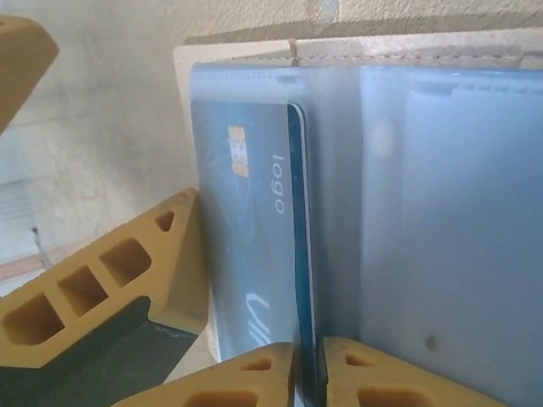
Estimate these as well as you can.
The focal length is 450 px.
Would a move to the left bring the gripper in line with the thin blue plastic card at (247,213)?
Yes.
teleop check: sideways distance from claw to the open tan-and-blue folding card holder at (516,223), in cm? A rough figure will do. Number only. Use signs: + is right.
+3
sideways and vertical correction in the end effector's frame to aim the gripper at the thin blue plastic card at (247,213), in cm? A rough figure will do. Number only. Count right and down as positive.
[-1, -2]
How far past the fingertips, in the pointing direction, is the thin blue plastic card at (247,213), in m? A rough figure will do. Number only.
0.02
